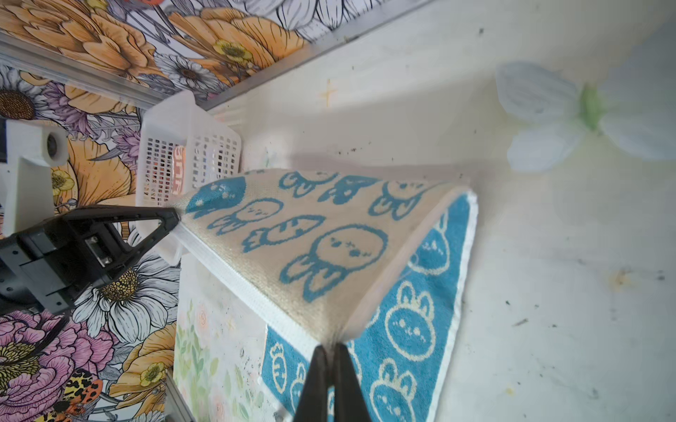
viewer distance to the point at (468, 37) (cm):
20.5
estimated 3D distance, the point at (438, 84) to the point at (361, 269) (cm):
19.5
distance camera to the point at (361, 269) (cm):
11.8
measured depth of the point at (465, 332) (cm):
19.9
